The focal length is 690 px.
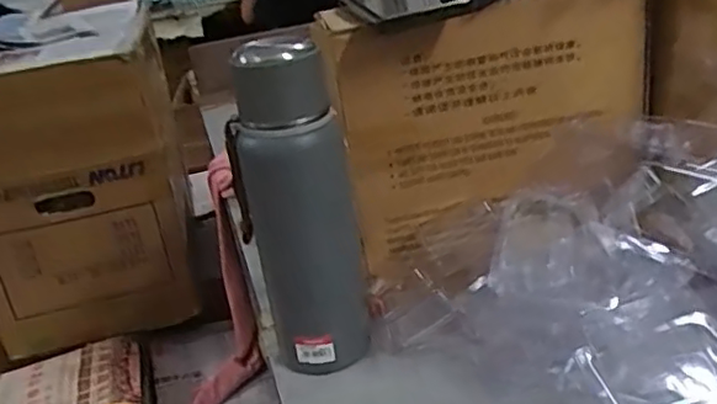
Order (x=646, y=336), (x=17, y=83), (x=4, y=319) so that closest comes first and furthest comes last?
(x=646, y=336) → (x=17, y=83) → (x=4, y=319)

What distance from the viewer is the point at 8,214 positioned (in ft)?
3.617

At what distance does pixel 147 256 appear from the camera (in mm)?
1150

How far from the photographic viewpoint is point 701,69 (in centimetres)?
58.4

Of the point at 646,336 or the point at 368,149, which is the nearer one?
the point at 646,336

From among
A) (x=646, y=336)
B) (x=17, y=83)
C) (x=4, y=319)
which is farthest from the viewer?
(x=4, y=319)

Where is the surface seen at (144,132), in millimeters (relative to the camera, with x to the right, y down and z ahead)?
(-344, -112, 1117)

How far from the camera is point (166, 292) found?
46.41 inches

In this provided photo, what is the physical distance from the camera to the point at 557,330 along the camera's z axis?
0.536m

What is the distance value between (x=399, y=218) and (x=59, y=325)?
79.1 cm

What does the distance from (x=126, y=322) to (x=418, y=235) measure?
0.731 metres

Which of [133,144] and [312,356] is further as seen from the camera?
[133,144]

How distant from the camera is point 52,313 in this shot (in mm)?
1172

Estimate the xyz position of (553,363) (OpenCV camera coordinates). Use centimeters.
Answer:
(14.8, 12.3, 52.5)

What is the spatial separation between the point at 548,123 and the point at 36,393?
2.979 feet

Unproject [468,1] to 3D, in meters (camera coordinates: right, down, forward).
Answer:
(0.086, -0.156, 0.542)

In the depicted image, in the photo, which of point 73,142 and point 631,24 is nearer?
point 631,24

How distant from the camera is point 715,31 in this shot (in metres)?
0.560

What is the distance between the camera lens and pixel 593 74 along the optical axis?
615mm

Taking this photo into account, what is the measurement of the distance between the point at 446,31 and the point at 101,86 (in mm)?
692

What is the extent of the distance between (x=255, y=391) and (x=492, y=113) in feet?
2.334

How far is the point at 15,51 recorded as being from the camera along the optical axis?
4.022 ft

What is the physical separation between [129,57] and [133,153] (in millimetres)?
152
